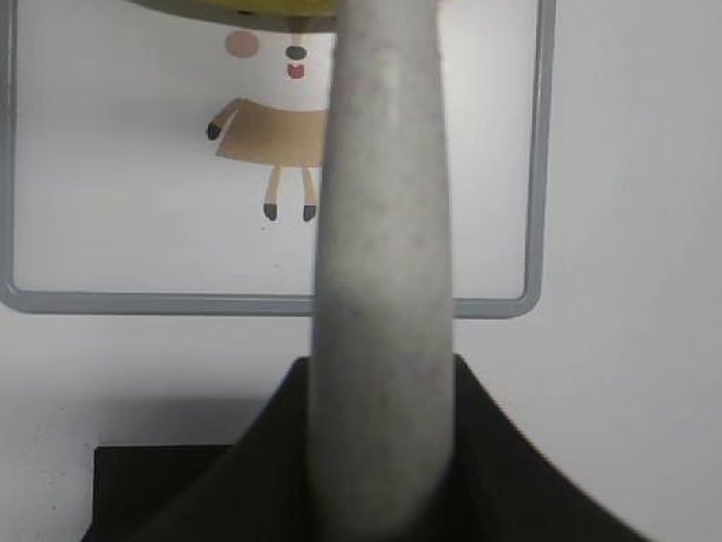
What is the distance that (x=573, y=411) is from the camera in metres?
0.313

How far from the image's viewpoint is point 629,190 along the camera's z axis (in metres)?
0.308

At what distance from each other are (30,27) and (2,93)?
2.8 centimetres

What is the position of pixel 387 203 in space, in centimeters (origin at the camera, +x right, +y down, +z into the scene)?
(0.3, -0.8, 8.4)

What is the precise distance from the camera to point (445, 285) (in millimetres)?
89

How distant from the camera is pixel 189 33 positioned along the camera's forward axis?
28.3cm

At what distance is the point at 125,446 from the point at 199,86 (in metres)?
0.153

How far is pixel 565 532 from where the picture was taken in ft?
0.226

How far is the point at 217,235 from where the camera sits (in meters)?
0.288

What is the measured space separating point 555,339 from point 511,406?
0.036 meters

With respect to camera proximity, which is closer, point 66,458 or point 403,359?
point 403,359

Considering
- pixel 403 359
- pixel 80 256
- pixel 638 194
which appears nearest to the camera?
pixel 403 359

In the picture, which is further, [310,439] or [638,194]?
[638,194]

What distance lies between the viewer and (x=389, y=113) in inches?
3.37

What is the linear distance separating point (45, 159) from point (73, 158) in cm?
1.1

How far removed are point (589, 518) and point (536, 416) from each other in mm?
249

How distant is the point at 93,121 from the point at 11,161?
0.114 ft

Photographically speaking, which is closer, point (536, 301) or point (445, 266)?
point (445, 266)

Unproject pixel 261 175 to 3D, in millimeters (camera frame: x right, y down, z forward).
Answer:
(-41, -40, 288)

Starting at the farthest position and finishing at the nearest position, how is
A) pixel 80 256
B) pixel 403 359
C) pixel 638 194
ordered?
pixel 638 194
pixel 80 256
pixel 403 359

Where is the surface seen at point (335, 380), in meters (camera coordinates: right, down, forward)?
(-0.003, 0.014, 0.085)

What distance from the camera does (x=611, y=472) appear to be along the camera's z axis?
316mm

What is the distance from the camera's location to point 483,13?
0.293 meters
